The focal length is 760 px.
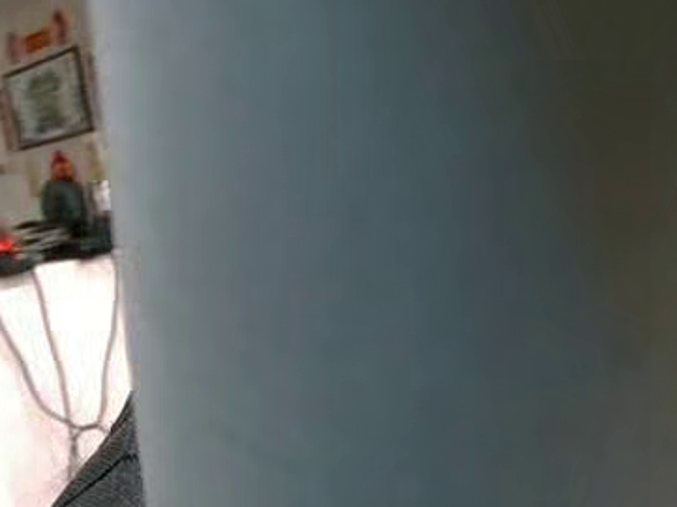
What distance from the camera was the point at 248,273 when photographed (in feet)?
0.166

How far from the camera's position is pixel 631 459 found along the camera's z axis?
51 mm

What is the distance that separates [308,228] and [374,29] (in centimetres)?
1.3

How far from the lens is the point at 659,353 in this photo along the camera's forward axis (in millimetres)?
48

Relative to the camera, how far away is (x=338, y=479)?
53mm

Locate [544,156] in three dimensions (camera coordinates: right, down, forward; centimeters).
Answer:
(1.2, -0.6, 4.4)

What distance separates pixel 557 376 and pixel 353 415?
0.044 ft

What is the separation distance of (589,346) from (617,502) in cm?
1.3

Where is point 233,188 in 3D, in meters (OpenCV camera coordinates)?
(-0.007, -0.004, 0.049)

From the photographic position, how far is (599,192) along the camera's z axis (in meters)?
0.045

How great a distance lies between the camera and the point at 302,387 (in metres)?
0.052

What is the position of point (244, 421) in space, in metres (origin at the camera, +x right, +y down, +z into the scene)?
(-0.007, 0.012, 0.054)

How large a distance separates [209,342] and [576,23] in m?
0.032

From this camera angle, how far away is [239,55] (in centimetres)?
4.6

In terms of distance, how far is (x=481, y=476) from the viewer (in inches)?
2.02

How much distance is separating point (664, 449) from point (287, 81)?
35 mm

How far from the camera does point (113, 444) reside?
0.266 feet
